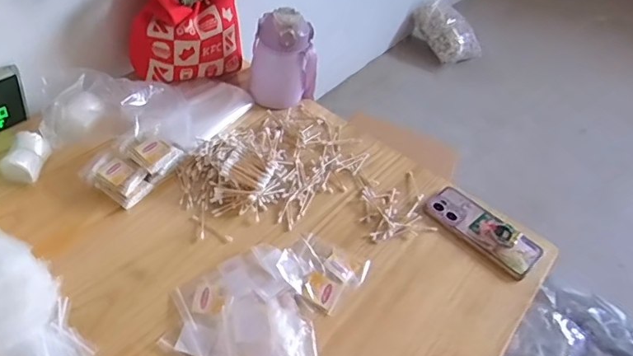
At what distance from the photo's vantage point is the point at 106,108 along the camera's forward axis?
738mm

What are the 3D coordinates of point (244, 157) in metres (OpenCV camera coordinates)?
(-0.113, -0.032, 0.744)

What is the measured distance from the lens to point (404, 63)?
2202 mm

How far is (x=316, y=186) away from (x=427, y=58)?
1616mm

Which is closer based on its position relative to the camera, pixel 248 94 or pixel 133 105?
pixel 133 105

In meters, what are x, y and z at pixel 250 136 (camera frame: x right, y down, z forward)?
(-0.115, -0.073, 0.828)

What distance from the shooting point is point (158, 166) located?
0.70 m

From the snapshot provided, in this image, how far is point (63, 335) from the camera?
543 mm

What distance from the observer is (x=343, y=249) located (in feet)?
2.41

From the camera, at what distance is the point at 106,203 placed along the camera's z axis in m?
0.68

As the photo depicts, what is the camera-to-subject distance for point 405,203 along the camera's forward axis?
0.81m

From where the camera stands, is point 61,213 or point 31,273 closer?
point 31,273

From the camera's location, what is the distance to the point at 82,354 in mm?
536

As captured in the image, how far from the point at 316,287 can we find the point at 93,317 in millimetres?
286

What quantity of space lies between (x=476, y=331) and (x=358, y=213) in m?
0.21

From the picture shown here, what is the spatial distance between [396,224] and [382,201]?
0.05 meters

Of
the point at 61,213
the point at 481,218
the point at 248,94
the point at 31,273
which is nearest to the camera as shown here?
the point at 31,273

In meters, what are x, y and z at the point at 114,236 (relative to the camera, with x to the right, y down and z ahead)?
(-0.286, 0.083, 0.653)

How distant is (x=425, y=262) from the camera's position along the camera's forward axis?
0.74 metres

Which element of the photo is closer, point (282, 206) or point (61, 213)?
point (61, 213)

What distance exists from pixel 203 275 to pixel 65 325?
18.3 centimetres

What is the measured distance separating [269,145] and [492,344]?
40.3 cm

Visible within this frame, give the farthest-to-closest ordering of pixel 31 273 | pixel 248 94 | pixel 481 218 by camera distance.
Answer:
pixel 248 94, pixel 481 218, pixel 31 273
